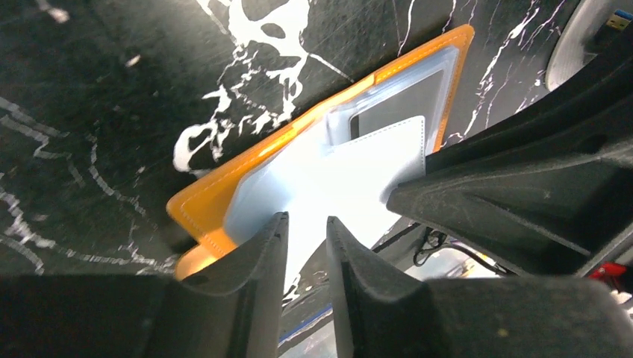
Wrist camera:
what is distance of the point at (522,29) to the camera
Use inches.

7.6 in

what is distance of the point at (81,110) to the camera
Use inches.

3.4 in

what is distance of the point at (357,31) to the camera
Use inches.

4.9 in

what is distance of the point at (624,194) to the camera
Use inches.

4.5 in

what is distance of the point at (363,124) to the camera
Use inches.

5.8 in

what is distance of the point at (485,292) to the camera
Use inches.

1.3 in

